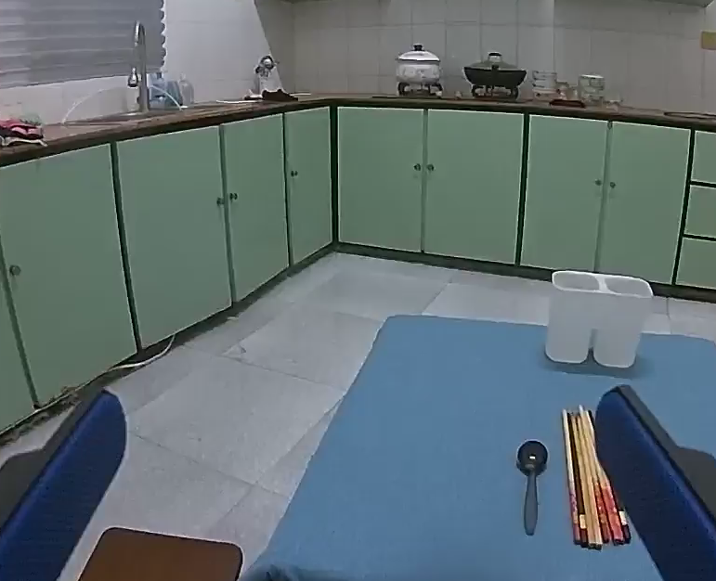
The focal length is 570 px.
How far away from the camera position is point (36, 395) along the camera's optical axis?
1436 millimetres

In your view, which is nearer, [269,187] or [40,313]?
[40,313]

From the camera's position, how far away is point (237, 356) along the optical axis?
6.301 ft

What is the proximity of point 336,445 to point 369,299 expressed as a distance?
173.5 centimetres

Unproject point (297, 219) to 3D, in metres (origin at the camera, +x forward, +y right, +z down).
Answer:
(2.572, -0.274, -0.321)

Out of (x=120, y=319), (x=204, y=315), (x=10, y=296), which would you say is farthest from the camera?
(x=204, y=315)

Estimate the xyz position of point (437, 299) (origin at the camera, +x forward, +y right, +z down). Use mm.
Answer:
(2386, 335, 39)

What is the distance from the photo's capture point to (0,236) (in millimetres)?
1251

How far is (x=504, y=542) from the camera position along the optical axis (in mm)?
506

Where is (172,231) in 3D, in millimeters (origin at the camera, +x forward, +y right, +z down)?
(1849, -626, -192)

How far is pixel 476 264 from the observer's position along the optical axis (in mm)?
2689

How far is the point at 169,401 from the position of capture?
5.378 ft

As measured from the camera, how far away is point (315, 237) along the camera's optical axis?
108.90 inches

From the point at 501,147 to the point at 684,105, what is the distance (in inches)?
41.75

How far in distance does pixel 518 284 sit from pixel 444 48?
136.1cm

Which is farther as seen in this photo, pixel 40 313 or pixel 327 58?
pixel 327 58

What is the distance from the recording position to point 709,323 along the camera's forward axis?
203.6 cm

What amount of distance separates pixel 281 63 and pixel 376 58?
0.570 m

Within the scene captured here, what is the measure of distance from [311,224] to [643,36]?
76.09 inches

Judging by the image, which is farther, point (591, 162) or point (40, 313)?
point (591, 162)

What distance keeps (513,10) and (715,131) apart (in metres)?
1.263

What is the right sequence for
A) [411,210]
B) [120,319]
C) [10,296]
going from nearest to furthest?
[10,296] → [120,319] → [411,210]

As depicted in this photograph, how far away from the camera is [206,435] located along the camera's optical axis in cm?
149.2
